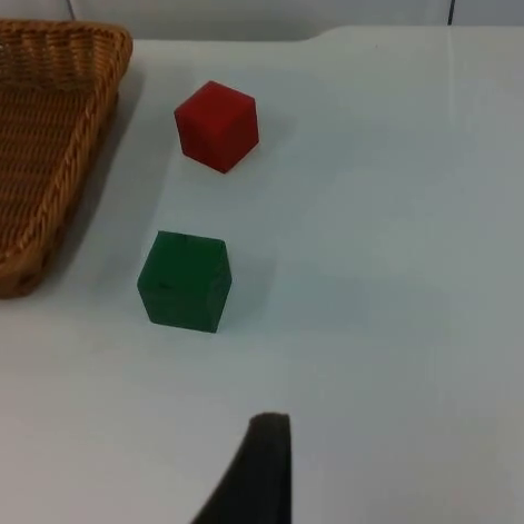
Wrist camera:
> What's the length of the vector from the basket located at (95, 146) to the green cube located at (185, 279) in centimeters? Reply in plain English.
I get 17.8 centimeters.
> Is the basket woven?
Yes, the basket is woven.
> the red cube located at (217, 124), width
In centimeters, please. Reply in plain English.
That'd be about 7.5 centimeters.
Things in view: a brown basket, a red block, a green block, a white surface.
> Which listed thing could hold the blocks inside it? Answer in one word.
Basket
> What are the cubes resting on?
A white surface.
